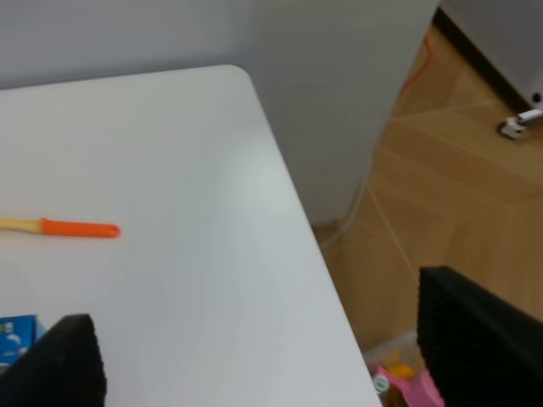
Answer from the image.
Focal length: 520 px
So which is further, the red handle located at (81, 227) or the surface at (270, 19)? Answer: Of the red handle located at (81, 227) and the surface at (270, 19), the one with the larger depth is the surface at (270, 19).
